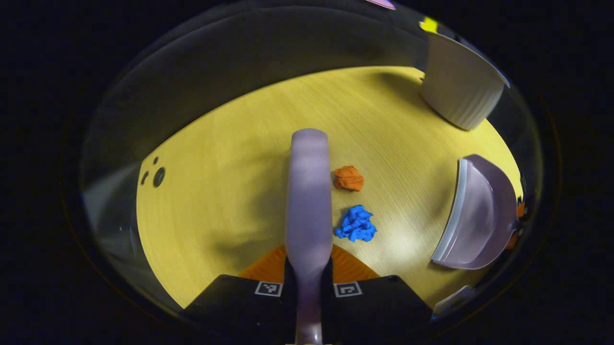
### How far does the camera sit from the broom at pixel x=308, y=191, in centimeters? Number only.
11.4

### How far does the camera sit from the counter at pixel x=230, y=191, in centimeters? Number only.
19.8

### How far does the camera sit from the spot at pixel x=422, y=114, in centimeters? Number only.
23.4

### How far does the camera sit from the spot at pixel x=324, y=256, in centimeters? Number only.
9.8

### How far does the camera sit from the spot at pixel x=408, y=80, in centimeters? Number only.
30.0

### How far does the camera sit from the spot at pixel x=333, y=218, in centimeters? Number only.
17.2

